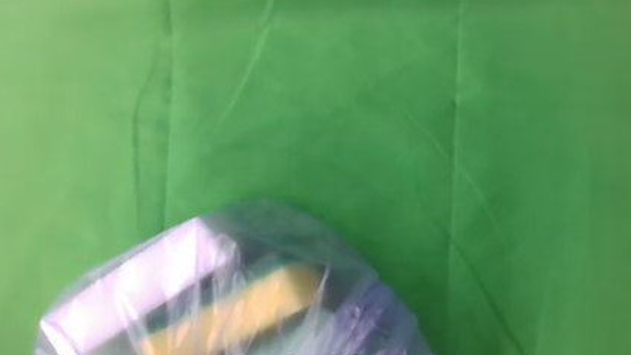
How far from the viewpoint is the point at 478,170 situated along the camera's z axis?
0.420 meters

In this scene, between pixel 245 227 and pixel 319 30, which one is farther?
pixel 319 30

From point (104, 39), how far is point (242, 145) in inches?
4.24

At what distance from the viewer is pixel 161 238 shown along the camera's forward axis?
0.365 meters

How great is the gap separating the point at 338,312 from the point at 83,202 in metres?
0.188

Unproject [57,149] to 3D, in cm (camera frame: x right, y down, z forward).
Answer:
(-16.0, -1.7, 43.6)

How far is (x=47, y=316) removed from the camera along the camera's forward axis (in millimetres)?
365

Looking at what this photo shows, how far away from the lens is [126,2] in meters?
0.434

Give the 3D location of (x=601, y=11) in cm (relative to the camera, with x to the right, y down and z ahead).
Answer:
(17.9, -10.4, 41.6)

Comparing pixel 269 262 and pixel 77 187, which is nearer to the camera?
pixel 269 262

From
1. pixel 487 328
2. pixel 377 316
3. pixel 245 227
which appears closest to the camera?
pixel 377 316

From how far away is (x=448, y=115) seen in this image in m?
0.421

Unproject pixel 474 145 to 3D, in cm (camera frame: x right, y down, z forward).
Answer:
(9.9, -2.0, 42.0)

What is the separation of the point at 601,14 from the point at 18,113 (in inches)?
14.51

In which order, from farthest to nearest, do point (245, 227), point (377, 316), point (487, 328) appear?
point (487, 328)
point (245, 227)
point (377, 316)

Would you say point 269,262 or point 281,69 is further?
point 281,69

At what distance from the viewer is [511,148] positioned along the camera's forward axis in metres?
0.419

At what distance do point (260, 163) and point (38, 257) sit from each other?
14.9cm

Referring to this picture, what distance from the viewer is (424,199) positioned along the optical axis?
0.421 m

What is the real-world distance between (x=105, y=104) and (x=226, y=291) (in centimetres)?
16.0

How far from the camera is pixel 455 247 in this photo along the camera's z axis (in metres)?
0.420

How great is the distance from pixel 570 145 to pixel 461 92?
0.075 m

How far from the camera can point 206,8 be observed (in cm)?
43.1
